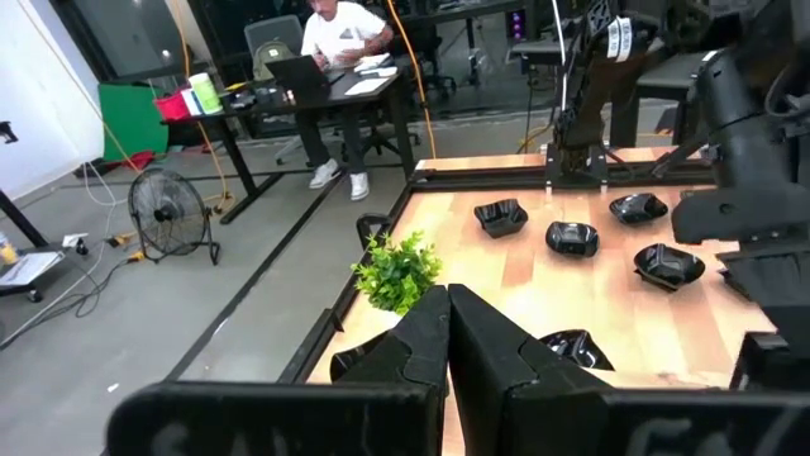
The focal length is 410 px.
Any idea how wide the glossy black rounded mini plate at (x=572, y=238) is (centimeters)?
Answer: 5.5 cm
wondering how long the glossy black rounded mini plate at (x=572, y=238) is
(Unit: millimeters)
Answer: 83 mm
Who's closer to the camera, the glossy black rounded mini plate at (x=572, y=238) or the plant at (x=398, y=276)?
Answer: The plant
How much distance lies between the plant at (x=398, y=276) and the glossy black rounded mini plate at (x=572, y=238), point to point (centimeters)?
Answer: 31.3 cm
